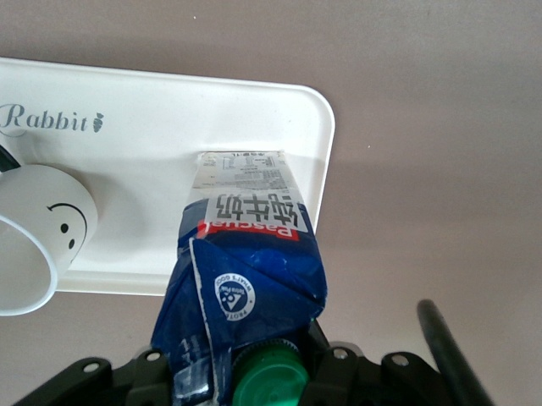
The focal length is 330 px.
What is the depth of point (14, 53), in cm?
24.5
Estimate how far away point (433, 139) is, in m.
0.293
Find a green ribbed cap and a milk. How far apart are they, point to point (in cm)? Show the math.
Green ribbed cap: at (270, 379), depth ≈ 10.7 cm
Milk: at (246, 279), depth ≈ 11.7 cm
Gap across the image ≈ 3.2 cm
Depth gap = 11.7 - 10.7 = 1.0 cm
Straight-line distance = √(gap across the image² + depth gap²) = √(3.2² + 1.0²) = 3.4 cm
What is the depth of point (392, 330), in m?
0.407
